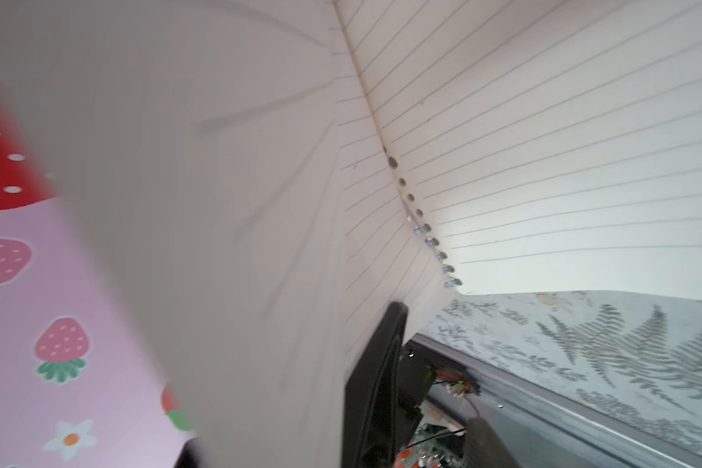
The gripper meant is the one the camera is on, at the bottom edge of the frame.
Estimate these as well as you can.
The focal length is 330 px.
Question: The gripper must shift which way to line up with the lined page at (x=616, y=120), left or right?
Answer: Right.

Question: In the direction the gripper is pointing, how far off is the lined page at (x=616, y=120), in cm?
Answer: 6.1 cm.

